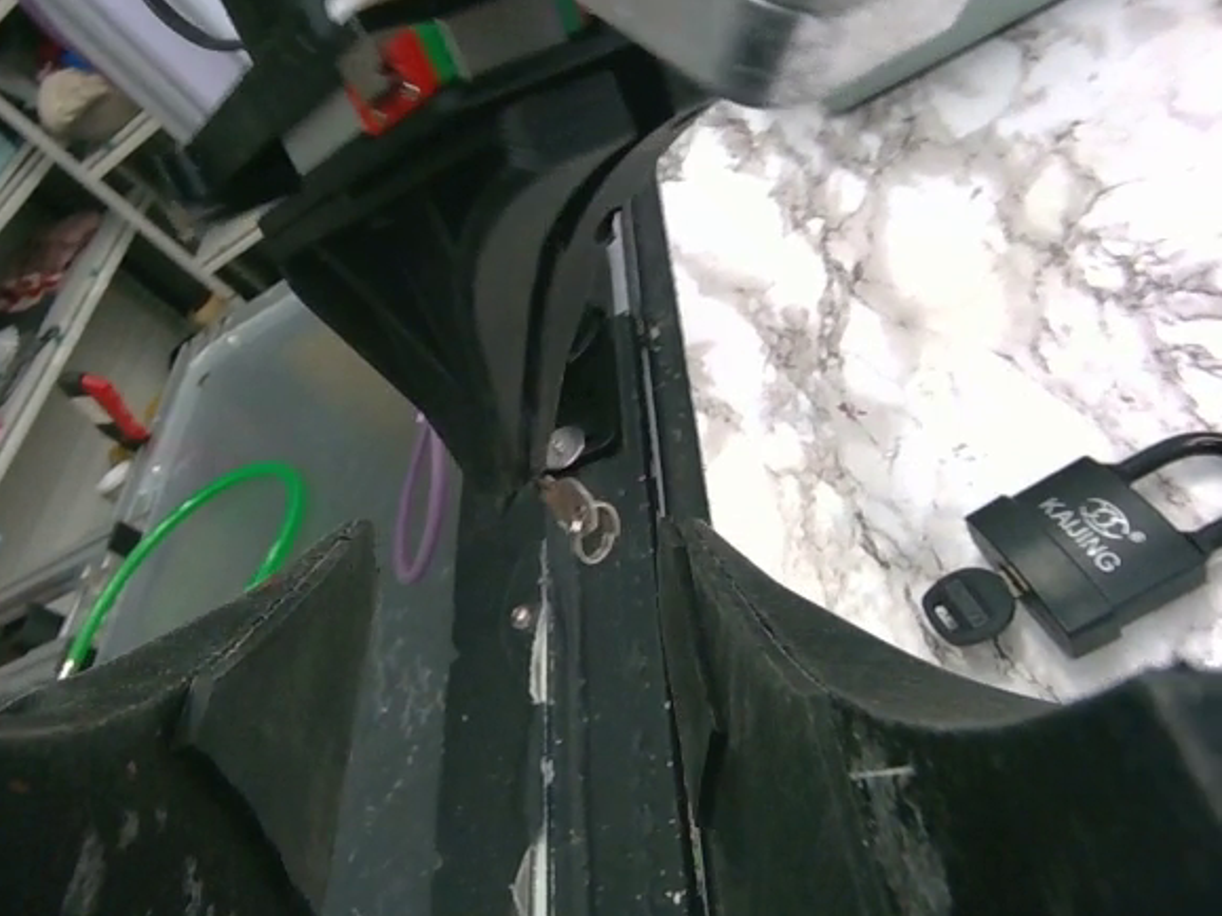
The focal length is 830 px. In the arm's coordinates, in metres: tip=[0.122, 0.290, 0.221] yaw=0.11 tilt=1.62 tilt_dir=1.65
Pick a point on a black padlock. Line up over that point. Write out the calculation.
Black padlock: pixel (1092, 558)
Where the gripper would land: (872, 842)
Error right in the picture ≈ 0.097 m
Error up in the picture ≈ 0.062 m
Picture right, in the arm's axes = (cos(yaw), sin(yaw)) = (cos(0.11), sin(0.11)) = (0.994, 0.110)
Picture up, in the arm's axes = (-sin(yaw), cos(yaw)) = (-0.110, 0.994)
Move = error right × picture right + error up × picture up = 0.097 × (0.994, 0.110) + 0.062 × (-0.110, 0.994) = (0.090, 0.072) m
Goal = tip + move = (0.122, 0.290) + (0.090, 0.072) = (0.212, 0.362) m
Length of the move = √(0.090² + 0.072²) = 0.115 m
Already lined up (within 0.02 m)? 0.115 ≥ 0.02, so no
